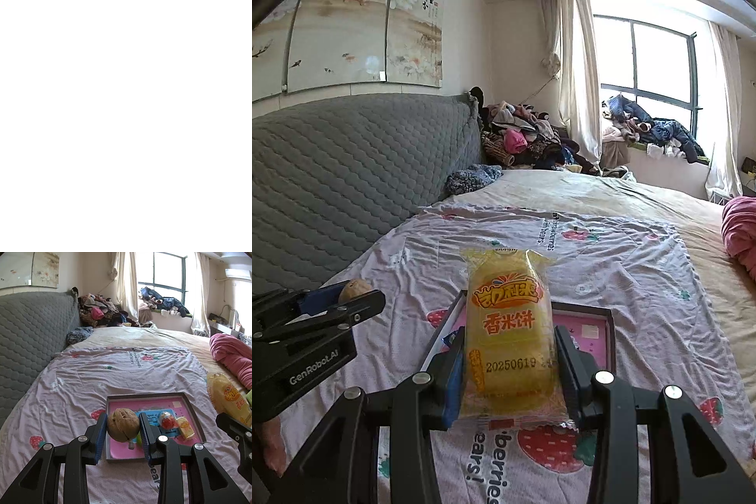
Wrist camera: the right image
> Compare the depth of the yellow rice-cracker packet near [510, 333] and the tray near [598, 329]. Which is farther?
the tray
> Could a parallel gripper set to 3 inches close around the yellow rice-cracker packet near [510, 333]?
yes
